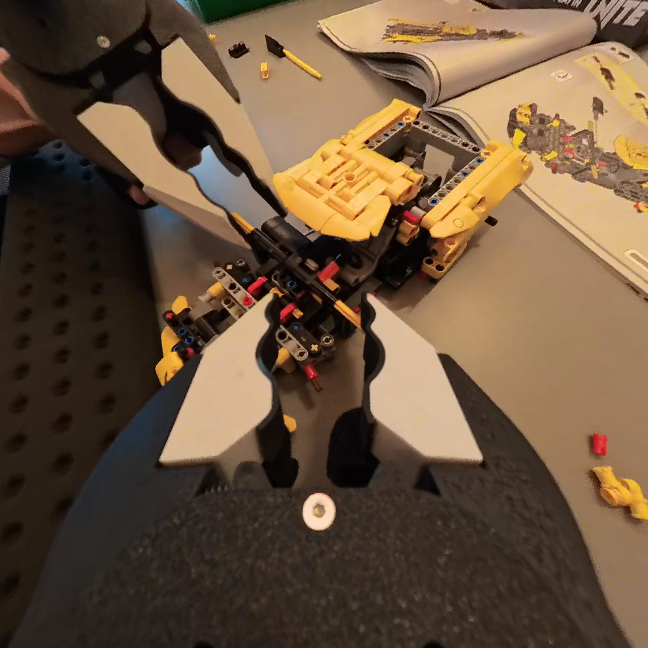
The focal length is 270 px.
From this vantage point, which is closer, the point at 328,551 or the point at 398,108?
the point at 328,551

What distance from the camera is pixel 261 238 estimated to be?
16.6 cm

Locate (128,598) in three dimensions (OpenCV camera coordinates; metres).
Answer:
(-0.029, 0.041, 0.040)

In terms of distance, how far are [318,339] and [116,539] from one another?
120mm

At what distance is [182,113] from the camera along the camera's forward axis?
0.158 metres

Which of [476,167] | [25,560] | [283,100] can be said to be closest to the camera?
[25,560]

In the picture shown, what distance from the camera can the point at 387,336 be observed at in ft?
0.333

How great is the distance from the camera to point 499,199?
0.165 meters

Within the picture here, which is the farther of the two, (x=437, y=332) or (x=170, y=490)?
(x=437, y=332)

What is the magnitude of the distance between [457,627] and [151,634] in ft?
0.138

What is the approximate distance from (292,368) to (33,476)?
0.140 meters

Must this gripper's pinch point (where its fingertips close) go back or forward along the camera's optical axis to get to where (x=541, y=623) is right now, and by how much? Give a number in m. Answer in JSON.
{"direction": "back", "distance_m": 0.114}

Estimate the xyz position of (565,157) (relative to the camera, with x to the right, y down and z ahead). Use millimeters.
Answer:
(200, -138, 225)

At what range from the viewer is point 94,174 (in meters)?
0.241

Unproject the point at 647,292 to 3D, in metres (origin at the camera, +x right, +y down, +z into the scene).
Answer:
(0.204, -0.020, 0.171)

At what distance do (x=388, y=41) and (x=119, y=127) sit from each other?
35.5cm

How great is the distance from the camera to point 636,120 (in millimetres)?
236

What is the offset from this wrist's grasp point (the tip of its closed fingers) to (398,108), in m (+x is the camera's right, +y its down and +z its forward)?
(0.053, -0.135, 0.038)

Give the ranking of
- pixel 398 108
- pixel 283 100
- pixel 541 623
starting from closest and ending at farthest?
pixel 541 623
pixel 398 108
pixel 283 100

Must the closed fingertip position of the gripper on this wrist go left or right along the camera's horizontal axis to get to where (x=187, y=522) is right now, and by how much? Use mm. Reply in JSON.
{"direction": "left", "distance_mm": 23}

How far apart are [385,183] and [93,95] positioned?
0.511 ft

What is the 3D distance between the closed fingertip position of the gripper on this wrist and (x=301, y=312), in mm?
15

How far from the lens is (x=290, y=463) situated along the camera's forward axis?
149mm

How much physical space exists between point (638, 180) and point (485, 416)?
11.04 inches

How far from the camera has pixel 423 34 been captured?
0.326 meters

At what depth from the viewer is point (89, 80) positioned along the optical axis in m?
0.137
